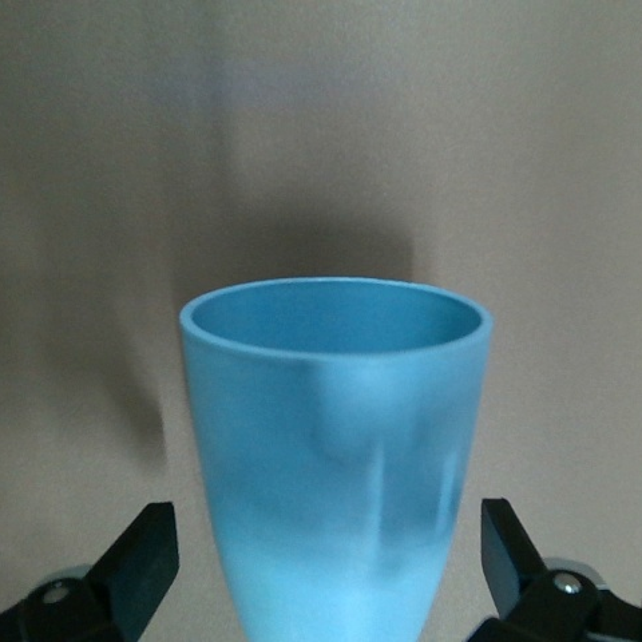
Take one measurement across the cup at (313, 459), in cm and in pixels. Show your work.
Real size: about 7.1 cm
Opposite edges: (199, 459), (467, 459)
Size in the image = 467 - 199 = 268 px
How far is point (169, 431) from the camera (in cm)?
17.3
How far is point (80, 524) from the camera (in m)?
0.172
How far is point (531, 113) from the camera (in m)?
0.172
